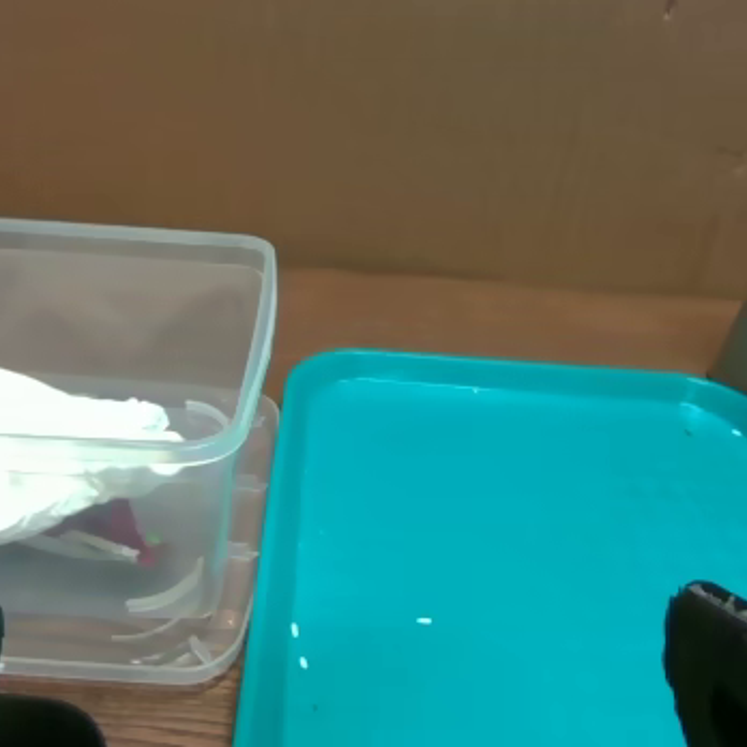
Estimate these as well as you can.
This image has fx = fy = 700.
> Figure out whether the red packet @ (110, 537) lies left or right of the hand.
Left
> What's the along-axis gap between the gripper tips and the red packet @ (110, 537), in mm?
About 128 millimetres
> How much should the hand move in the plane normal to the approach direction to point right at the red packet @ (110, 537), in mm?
Left: 82 millimetres / down: 96 millimetres
